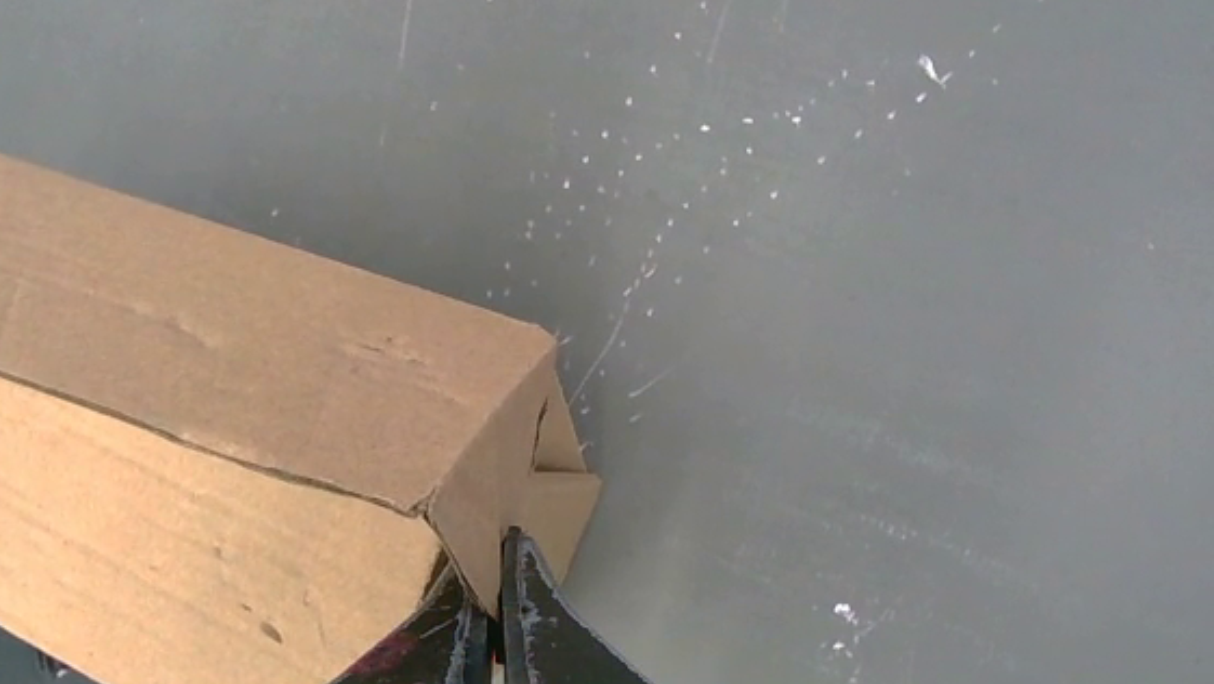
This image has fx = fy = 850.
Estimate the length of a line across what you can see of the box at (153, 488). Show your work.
Actual span: about 8.8 cm
Opposite edges: (93, 677), (235, 231)
Apparent span = sqrt((235 - 93)^2 + (677 - 231)^2) = 468 px
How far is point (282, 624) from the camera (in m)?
0.143
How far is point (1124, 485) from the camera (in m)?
0.287
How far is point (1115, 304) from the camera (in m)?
0.289
